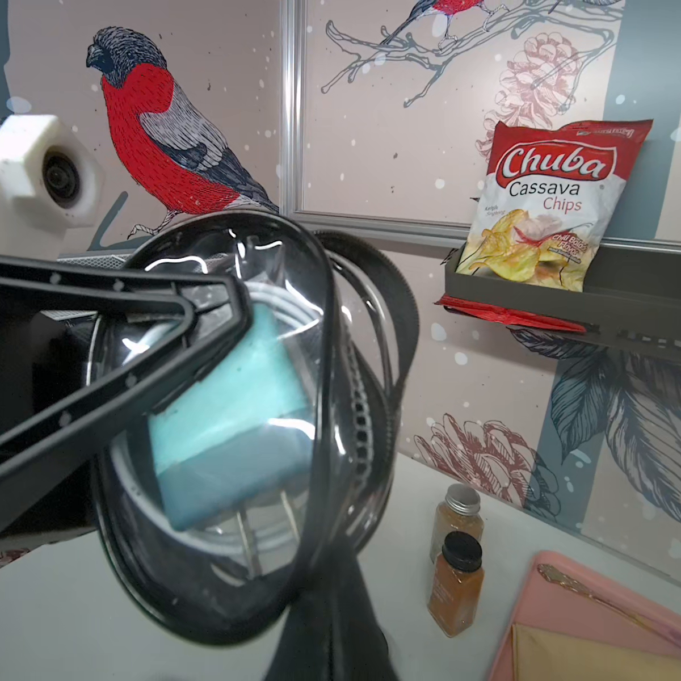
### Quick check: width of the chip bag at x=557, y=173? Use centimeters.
16.0 cm.

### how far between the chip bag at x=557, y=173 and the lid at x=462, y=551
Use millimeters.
444 mm.

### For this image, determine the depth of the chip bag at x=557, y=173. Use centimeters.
48.2 cm.

